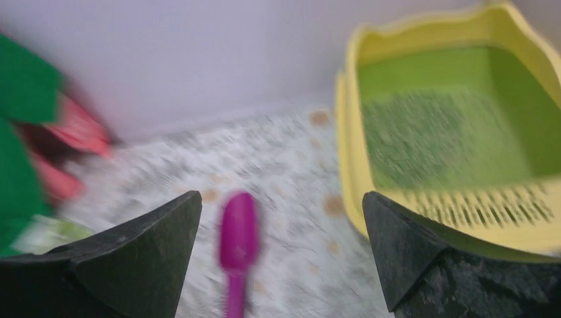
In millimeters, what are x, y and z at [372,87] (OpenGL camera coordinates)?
(168, 142, -541)

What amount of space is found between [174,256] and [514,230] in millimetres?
313

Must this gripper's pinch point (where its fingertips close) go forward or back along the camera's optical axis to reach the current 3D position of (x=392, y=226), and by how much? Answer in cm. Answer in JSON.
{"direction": "back", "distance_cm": 3.8}

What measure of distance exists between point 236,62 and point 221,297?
411 mm

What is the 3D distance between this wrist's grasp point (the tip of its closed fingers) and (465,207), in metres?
0.248

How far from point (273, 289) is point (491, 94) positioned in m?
0.478

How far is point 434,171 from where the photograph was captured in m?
0.430

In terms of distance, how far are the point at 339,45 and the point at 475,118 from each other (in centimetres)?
26.6

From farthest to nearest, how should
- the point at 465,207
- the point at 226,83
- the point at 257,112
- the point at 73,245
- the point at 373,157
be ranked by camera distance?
the point at 257,112
the point at 226,83
the point at 373,157
the point at 465,207
the point at 73,245

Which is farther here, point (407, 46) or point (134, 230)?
point (407, 46)

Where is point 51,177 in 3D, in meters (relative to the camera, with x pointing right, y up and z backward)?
(-0.454, -0.031, -0.555)

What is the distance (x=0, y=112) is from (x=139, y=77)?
0.757ft

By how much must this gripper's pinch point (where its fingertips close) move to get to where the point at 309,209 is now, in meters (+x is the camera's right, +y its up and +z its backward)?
(0.042, -0.056, -0.300)

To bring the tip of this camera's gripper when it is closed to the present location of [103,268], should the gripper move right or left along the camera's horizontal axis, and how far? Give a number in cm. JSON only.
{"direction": "left", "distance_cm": 4.4}

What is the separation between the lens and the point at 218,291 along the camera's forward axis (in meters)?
0.403

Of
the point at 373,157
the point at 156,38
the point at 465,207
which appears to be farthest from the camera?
the point at 156,38

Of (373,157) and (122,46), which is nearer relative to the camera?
(373,157)

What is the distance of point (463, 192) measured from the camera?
31.7 cm

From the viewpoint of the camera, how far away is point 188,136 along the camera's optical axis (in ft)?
2.074

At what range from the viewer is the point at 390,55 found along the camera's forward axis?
0.496 metres

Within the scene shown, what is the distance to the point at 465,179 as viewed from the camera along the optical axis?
414 mm

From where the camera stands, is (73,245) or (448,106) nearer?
(73,245)

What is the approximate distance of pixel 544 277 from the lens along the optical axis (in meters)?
0.047

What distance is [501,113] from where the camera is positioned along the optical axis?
0.461m

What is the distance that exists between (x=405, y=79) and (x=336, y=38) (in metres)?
0.150

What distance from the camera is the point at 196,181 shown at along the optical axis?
0.541 meters

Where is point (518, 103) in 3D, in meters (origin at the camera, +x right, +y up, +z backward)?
(0.354, 0.088, -0.424)
